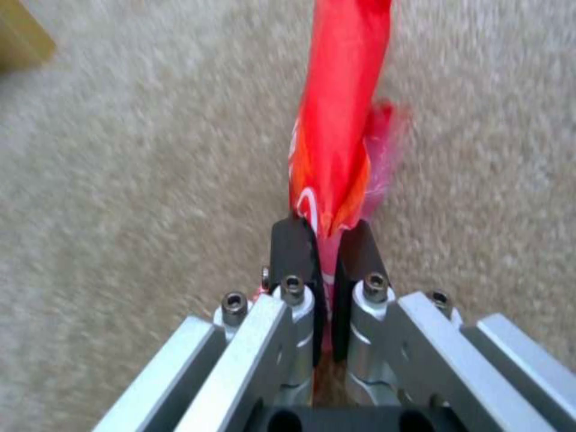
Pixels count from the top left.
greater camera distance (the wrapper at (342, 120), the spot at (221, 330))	wrapper at (342, 120)
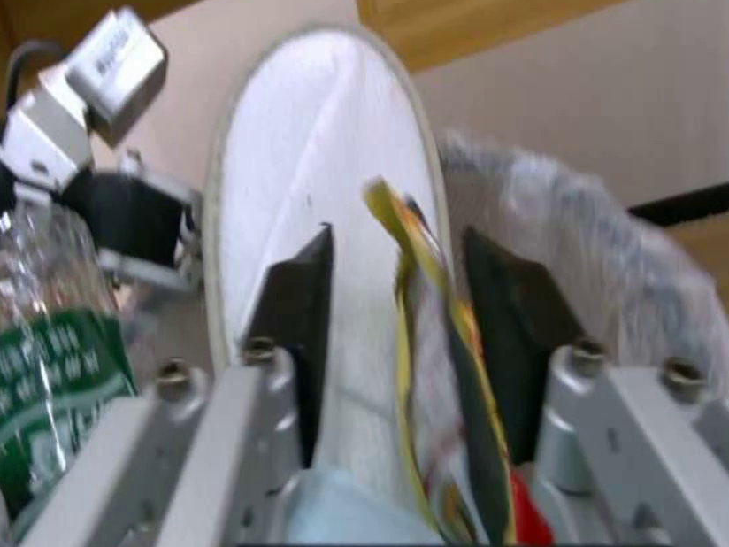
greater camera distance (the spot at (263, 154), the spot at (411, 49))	spot at (411, 49)
